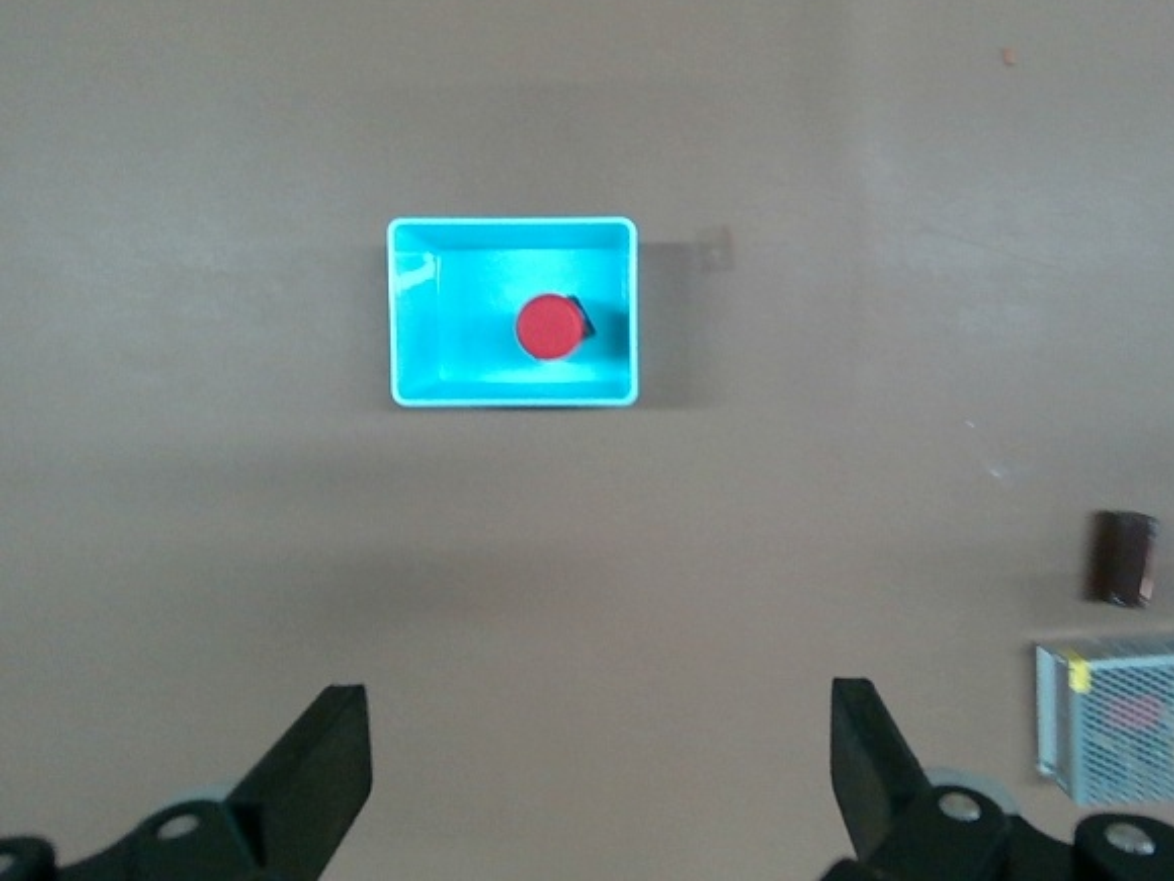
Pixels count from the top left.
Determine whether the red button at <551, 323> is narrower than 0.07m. yes
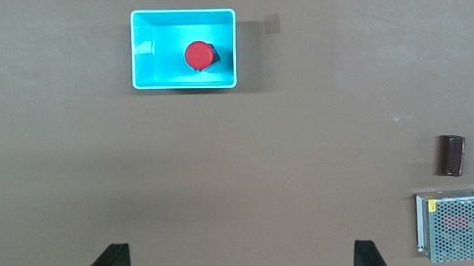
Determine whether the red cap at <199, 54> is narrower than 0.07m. yes
